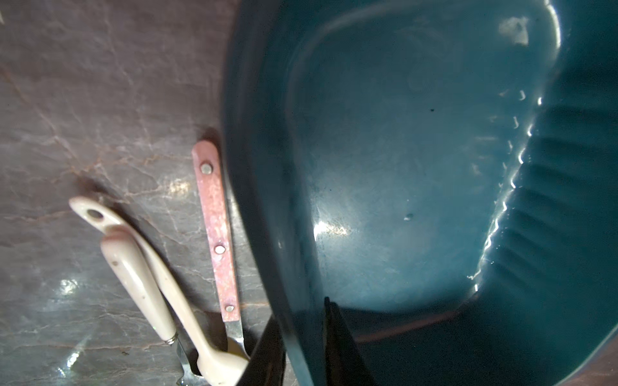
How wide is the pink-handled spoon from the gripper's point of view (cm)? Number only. 1.3
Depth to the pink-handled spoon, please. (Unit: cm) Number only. 11.8
